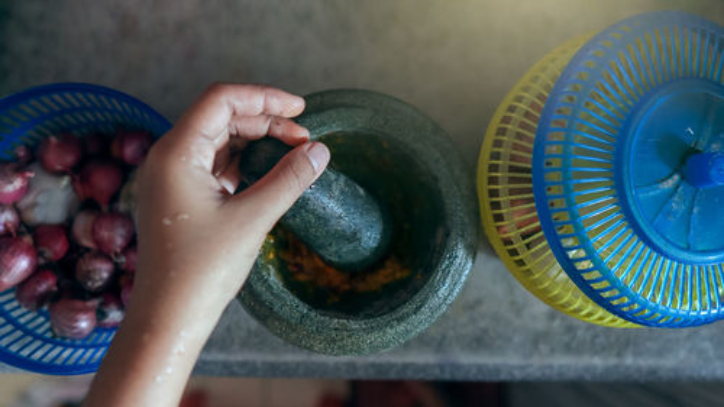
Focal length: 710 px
Input: Give your best guess for how wide the stone pestle is.
Output: The true width of the stone pestle is 5.1 centimeters.
Input: Depth to the stone pestle, please.
Output: The depth of the stone pestle is 45.4 centimeters.
